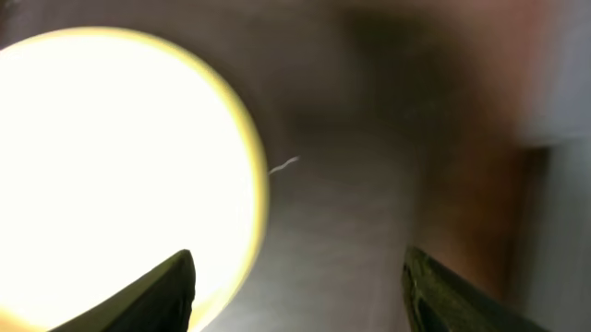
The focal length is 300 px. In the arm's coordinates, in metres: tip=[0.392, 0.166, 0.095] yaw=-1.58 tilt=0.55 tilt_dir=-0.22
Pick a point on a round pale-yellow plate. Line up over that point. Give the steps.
Round pale-yellow plate: at (134, 167)
Going straight down, the gripper lands at: (272, 234)
Error right in the image ≈ -0.087 m
Error up in the image ≈ 0.042 m
Image right, in the arm's axes = (cos(yaw), sin(yaw)) = (cos(-1.58), sin(-1.58)) = (-0.009, -1.000)
Image up, in the arm's axes = (-sin(yaw), cos(yaw)) = (1.000, -0.009)
Move = error right · image right + error up · image up = -0.087 · (-0.009, -1.000) + 0.042 · (1.000, -0.009) = (0.043, 0.087) m
Target = tip + move = (0.392, 0.166) + (0.043, 0.087) = (0.435, 0.253) m
Distance to move = √(0.043² + 0.087²) = 0.097 m
Already lined up (within 0.02 m)? 0.097 ≥ 0.02, so no
